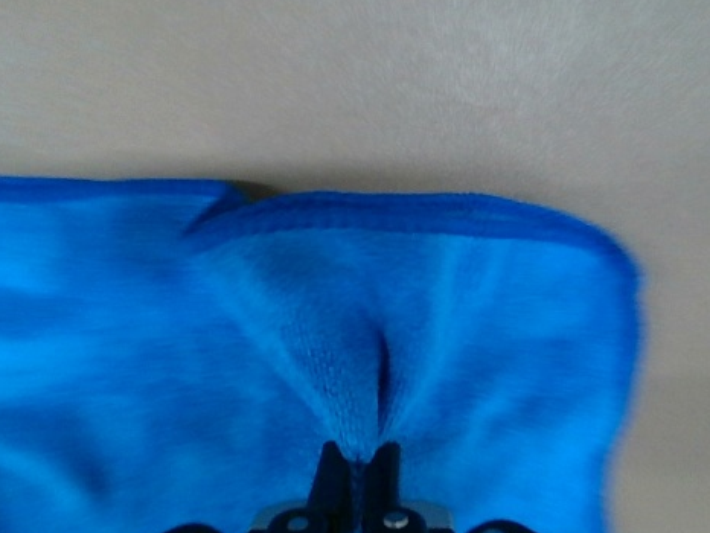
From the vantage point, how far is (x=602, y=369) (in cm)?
17.7

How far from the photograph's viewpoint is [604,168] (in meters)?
0.173

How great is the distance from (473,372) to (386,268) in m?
0.042

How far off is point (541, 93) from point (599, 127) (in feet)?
0.066

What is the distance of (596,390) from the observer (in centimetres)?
17.9

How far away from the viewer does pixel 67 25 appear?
17.7 cm

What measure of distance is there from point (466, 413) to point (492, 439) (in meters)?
0.013

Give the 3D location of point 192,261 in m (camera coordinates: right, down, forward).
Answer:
(-0.048, -0.002, 0.178)

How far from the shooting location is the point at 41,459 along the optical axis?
199 mm

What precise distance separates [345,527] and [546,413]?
0.248 feet

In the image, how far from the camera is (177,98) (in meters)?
0.179

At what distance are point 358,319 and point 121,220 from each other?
0.077 meters

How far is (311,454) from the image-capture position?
0.188 metres

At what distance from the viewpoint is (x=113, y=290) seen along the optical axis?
0.600ft

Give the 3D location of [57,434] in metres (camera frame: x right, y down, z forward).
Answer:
(-0.096, 0.054, 0.198)

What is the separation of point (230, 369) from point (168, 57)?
9.6cm

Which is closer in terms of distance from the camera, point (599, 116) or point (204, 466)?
point (599, 116)

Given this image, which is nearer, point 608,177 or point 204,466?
point 608,177

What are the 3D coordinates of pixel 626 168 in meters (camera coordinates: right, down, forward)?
(0.082, -0.030, 0.172)

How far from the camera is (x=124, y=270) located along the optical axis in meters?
0.181
